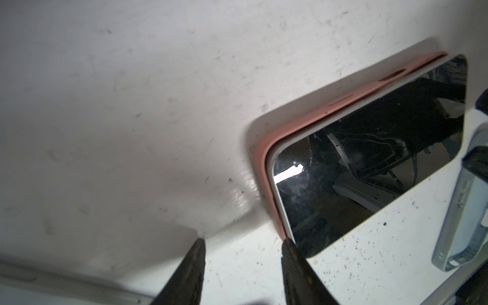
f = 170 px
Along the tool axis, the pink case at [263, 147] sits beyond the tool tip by 1.7 centimetres.
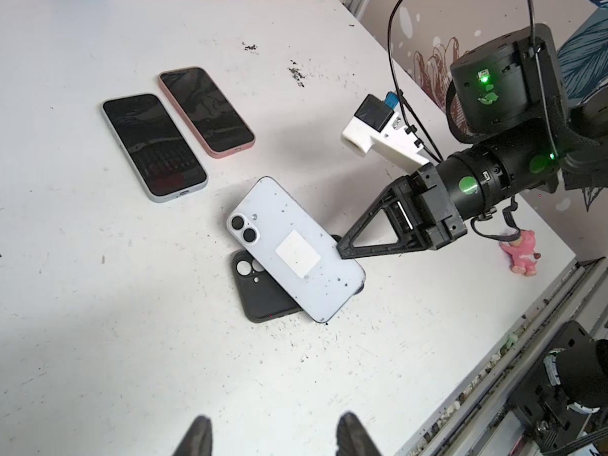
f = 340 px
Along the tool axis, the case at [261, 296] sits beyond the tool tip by 23.1 centimetres.
